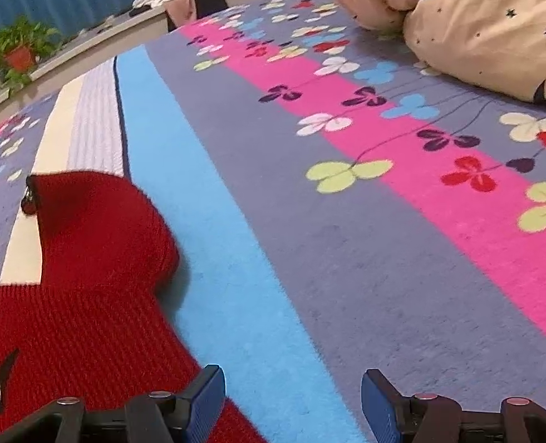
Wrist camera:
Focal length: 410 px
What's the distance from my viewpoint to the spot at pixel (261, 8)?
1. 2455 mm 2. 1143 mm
2
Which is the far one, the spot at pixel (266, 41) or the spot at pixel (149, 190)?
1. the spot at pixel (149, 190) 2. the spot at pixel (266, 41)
2
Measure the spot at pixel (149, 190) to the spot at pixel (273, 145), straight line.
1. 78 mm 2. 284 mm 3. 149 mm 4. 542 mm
3
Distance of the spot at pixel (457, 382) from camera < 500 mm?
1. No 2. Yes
2
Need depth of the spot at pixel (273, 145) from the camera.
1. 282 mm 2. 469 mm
2
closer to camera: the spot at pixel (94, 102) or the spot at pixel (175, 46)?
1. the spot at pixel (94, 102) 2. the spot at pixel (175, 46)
1
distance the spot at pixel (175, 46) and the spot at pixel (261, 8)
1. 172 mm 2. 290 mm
2
